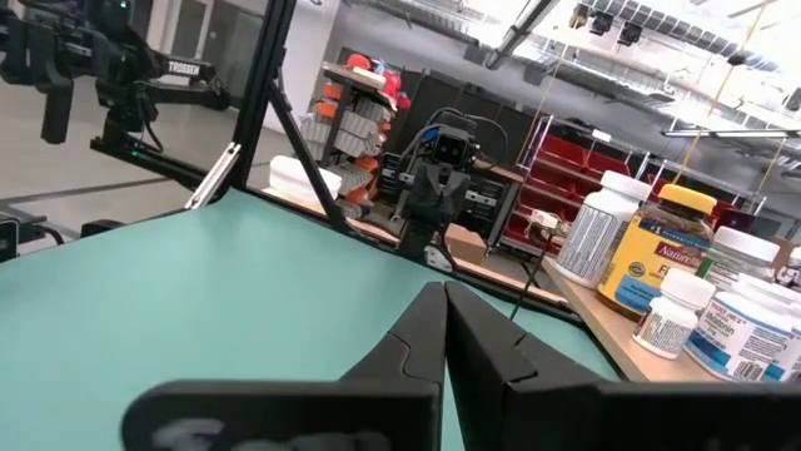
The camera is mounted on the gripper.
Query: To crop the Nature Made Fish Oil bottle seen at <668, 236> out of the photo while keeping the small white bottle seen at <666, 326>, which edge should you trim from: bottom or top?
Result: top
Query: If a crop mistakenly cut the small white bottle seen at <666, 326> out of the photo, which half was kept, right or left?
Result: left
